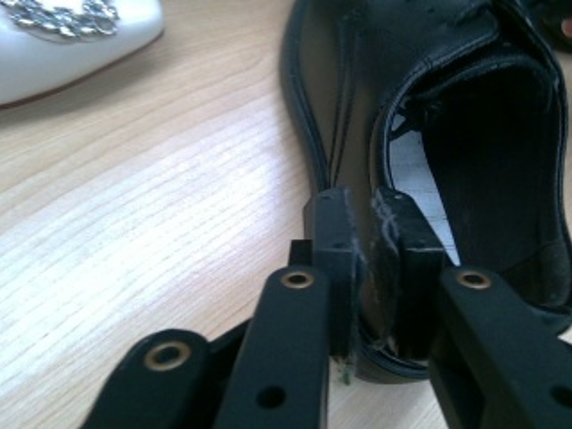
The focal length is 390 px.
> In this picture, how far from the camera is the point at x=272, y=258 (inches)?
Approximately 7.6 inches
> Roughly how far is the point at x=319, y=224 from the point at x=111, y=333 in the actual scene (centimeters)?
Approximately 12.2 centimeters
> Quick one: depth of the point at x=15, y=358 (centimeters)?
Approximately 15.8 centimeters
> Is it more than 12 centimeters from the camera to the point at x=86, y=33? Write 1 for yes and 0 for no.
1
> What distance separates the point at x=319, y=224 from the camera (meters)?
Approximately 0.088 meters
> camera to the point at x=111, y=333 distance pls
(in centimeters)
Approximately 16.8 centimeters
